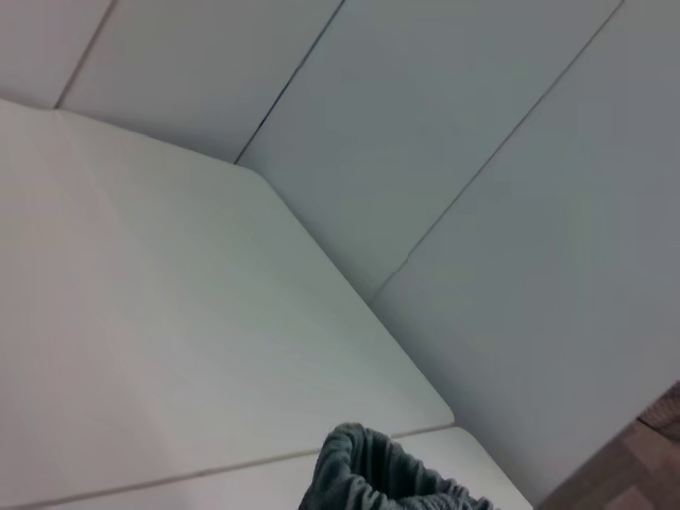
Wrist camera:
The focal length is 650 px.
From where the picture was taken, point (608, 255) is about 0.819 meters away.
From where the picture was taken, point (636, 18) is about 0.802 meters away.
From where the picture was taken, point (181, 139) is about 1.029 meters away.
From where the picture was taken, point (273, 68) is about 1.034 meters away.
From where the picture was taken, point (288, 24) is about 0.992 meters away.
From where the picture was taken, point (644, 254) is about 0.797 meters away.
